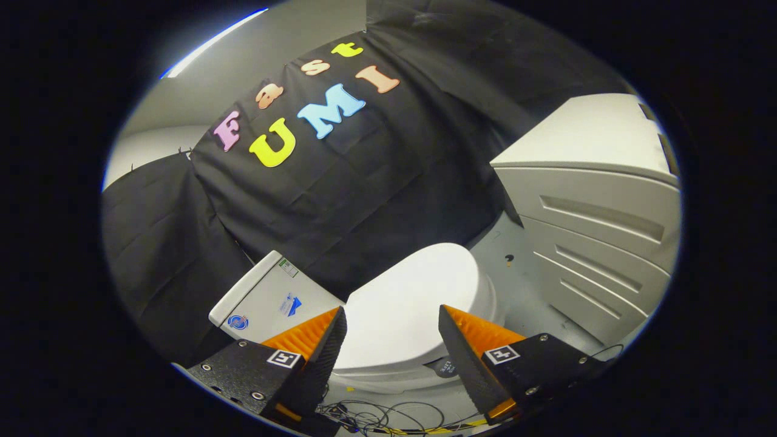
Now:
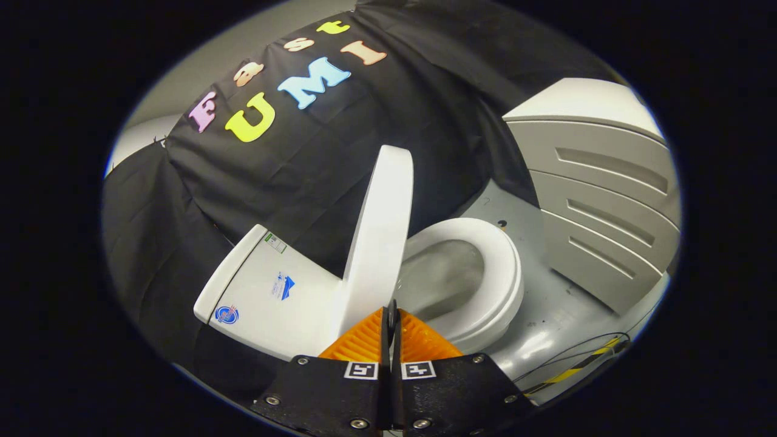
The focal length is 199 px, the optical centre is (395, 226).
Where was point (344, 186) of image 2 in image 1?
[359, 216]
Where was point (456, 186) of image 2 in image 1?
[468, 217]
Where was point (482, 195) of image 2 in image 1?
[493, 228]
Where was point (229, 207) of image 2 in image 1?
[251, 227]
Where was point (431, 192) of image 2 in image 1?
[442, 227]
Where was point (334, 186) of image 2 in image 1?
[350, 216]
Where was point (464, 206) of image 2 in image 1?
[476, 238]
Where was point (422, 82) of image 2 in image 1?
[435, 113]
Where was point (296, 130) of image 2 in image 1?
[315, 160]
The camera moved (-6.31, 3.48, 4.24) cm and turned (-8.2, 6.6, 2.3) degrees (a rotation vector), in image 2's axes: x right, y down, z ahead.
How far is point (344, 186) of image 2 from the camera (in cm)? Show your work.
In image 1: (359, 216)
Lens distortion: too large to triangulate
Estimated depth ≈ 102.6 cm
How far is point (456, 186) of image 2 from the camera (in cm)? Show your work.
In image 1: (468, 217)
Lens distortion: too large to triangulate
Estimated depth ≈ 115.0 cm
